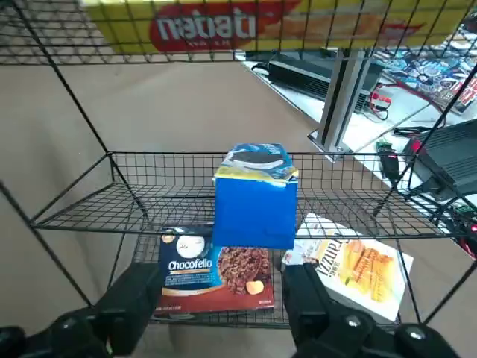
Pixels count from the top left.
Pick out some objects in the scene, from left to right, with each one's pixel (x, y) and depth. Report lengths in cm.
- yellow wafer package: [129, 26]; 15.1 cm
- black wire shelf rack: [150, 193]; 53.5 cm
- Chocofello cereal box: [199, 275]; 38.4 cm
- blue box: [256, 187]; 19.9 cm
- black electronic device: [308, 73]; 65.5 cm
- white food box: [369, 275]; 38.7 cm
- black power supply: [389, 166]; 54.9 cm
- black electronic device: [448, 160]; 49.3 cm

